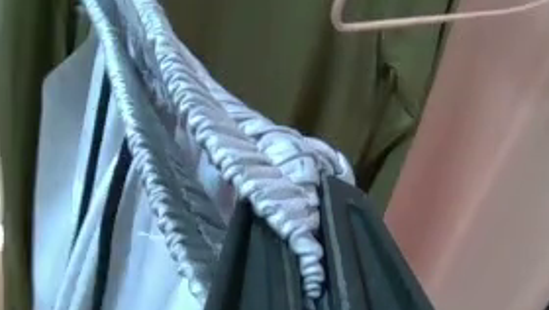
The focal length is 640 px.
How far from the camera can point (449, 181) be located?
81.8 centimetres

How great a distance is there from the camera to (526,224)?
792mm

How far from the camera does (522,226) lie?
794mm

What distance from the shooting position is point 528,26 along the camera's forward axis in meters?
0.72

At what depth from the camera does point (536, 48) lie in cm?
72.3

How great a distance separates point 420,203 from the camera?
84.8cm

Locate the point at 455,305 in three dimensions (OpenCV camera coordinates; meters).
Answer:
(0.251, 0.208, 0.873)

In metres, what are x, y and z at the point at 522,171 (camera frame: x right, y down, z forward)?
(0.296, 0.022, 0.774)

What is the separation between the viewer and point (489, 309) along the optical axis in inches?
33.46

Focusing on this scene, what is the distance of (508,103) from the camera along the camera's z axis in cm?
75.5

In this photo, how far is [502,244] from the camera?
0.81m
